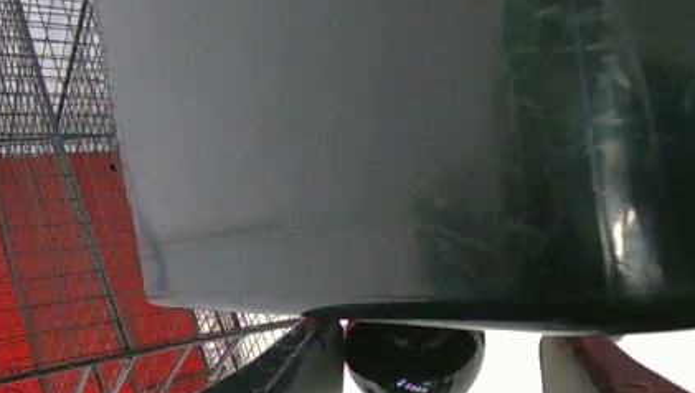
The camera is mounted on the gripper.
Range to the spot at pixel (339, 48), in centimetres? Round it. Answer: Close to 11 cm.
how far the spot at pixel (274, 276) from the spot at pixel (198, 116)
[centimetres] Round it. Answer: Just about 4 cm.
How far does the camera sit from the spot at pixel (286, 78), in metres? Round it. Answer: It's about 0.12 m away.
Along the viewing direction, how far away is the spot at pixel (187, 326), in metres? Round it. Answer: I'd estimate 0.65 m.
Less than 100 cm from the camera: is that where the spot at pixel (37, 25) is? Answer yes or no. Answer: Yes.
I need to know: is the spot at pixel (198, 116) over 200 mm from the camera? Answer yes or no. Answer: No.
